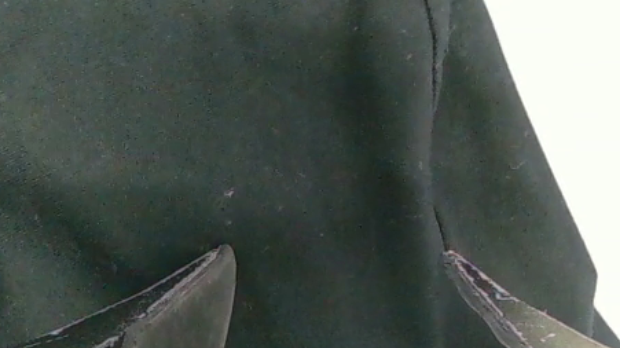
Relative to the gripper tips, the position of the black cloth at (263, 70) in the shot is higher.
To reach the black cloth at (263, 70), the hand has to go left.
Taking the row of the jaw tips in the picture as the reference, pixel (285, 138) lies above it.
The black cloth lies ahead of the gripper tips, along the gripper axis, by 3.5 centimeters.
